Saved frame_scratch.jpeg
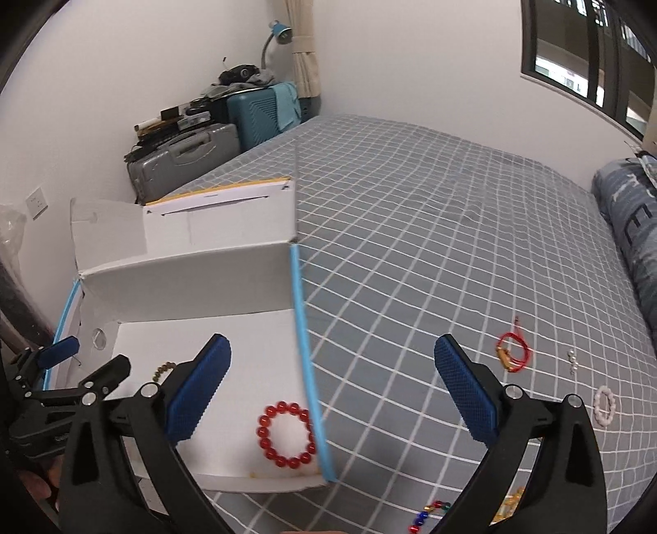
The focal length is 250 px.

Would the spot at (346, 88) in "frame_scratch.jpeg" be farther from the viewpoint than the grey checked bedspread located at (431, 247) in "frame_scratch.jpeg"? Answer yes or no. yes
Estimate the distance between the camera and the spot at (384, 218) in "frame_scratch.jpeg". The depth at the spot at (384, 218) in "frame_scratch.jpeg" is 53.6cm.
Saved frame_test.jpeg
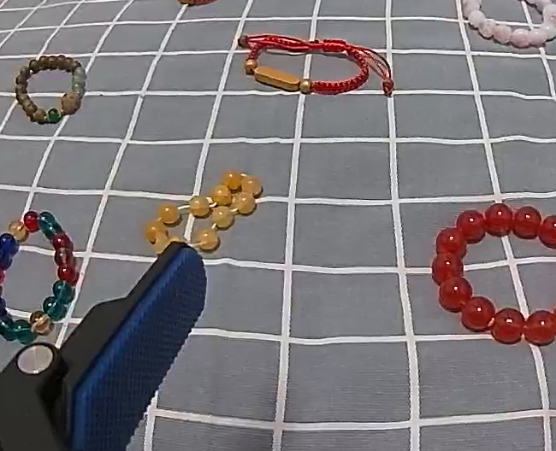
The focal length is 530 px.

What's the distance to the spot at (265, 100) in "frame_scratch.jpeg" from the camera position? Along the camera's viewing axis, the spot at (265, 100) in "frame_scratch.jpeg" is 88.8cm out.
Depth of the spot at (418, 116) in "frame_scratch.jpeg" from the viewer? The z-distance from the camera to the spot at (418, 116) in "frame_scratch.jpeg" is 95.0cm.
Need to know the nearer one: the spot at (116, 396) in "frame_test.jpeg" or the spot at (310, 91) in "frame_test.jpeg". Measured from the camera, the closer of the spot at (116, 396) in "frame_test.jpeg" and the spot at (310, 91) in "frame_test.jpeg" is the spot at (116, 396) in "frame_test.jpeg".
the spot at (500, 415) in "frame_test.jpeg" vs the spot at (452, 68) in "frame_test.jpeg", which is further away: Comparing the spot at (500, 415) in "frame_test.jpeg" with the spot at (452, 68) in "frame_test.jpeg", the object at greater depth is the spot at (452, 68) in "frame_test.jpeg".
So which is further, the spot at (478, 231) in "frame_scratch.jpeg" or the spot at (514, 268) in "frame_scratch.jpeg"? Of the spot at (478, 231) in "frame_scratch.jpeg" and the spot at (514, 268) in "frame_scratch.jpeg", the more distant from the viewpoint is the spot at (478, 231) in "frame_scratch.jpeg".
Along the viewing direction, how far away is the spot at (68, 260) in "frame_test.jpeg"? The distance from the camera to the spot at (68, 260) in "frame_test.jpeg" is 24.0cm.
